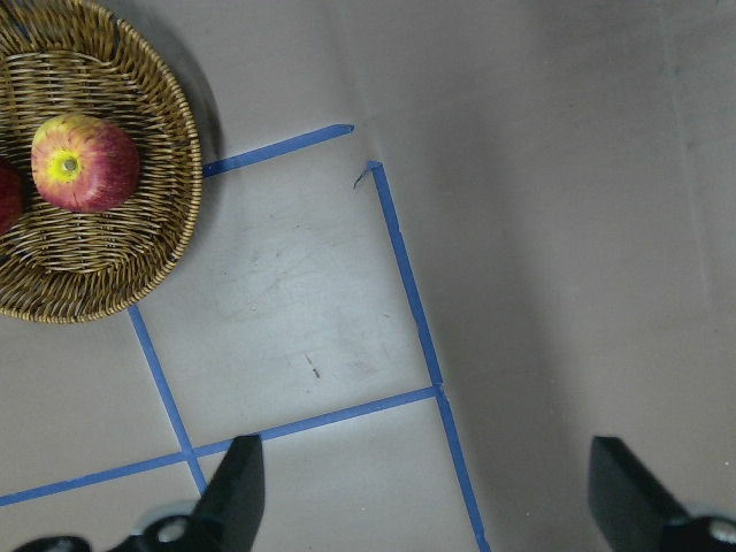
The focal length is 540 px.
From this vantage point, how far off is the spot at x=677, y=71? 39.7 centimeters
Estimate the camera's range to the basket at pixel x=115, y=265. 42.7 centimeters
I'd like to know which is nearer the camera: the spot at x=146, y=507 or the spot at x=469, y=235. the spot at x=469, y=235
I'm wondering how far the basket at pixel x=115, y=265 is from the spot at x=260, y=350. 13.3 centimeters
